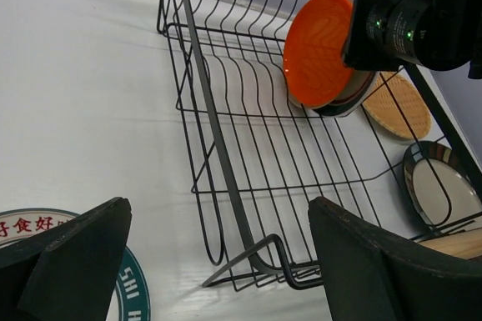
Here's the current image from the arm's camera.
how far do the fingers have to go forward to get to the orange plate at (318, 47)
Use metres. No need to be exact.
About 0.34 m.
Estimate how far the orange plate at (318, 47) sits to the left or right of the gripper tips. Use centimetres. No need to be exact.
Right: 13 cm.
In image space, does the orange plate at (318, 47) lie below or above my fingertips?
Above.
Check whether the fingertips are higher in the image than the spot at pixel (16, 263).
Yes.
